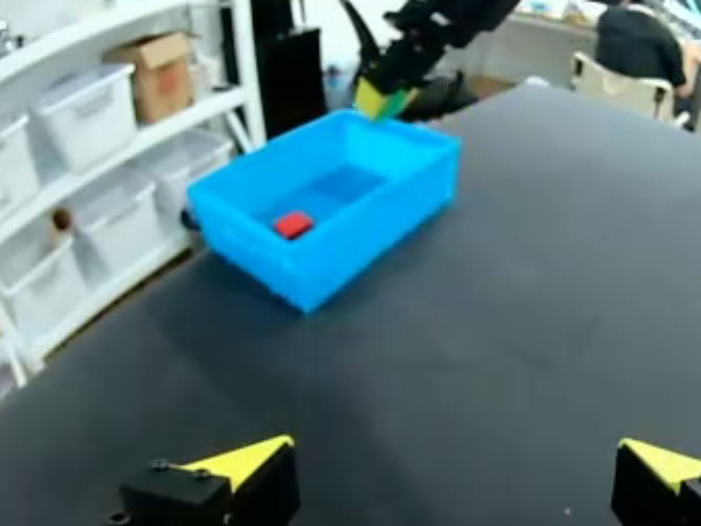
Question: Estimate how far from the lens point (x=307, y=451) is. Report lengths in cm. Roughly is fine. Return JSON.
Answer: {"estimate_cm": 26}

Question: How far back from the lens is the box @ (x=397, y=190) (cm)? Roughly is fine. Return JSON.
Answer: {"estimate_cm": 38}

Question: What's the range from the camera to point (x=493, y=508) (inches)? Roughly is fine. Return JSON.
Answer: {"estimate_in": 9}

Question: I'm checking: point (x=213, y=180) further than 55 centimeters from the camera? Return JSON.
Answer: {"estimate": false}

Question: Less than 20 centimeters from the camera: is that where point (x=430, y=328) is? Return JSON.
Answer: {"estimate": false}

